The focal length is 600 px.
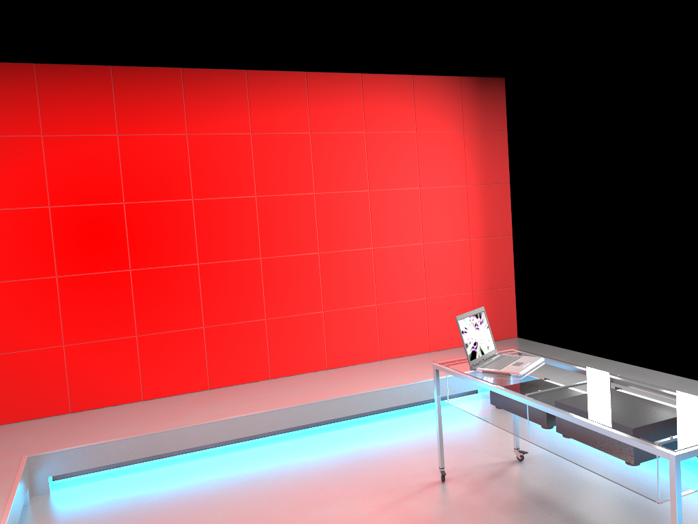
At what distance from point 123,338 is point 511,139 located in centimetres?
386

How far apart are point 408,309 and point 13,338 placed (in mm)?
3133

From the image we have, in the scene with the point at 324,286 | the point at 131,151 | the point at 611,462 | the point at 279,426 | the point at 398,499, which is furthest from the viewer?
the point at 324,286

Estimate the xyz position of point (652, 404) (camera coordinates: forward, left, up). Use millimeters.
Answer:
(2433, -1222, -575)

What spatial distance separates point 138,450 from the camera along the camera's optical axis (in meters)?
3.83

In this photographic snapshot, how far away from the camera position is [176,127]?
4604mm

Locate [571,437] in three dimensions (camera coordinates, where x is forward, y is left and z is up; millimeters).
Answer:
(2646, -974, -768)

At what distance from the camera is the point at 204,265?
4.73 m

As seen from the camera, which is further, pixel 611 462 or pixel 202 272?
pixel 202 272

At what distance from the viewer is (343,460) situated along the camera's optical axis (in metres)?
3.82

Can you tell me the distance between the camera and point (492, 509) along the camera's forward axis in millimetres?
3074

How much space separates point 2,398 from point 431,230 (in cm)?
364

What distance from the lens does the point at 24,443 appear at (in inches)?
151

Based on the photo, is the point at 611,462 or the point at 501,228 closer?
the point at 611,462

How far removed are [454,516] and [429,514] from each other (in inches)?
5.2

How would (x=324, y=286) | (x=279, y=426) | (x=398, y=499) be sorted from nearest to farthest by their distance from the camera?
(x=398, y=499) → (x=279, y=426) → (x=324, y=286)

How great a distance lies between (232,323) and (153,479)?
1412mm

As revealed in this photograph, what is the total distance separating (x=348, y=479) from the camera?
11.6ft

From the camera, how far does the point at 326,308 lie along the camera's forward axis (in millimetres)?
5133

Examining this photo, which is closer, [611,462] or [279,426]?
[611,462]

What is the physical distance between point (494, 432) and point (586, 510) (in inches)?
45.0

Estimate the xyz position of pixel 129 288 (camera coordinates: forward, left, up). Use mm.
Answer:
(4518, 1643, -201)

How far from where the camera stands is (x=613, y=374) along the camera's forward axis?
2890 mm
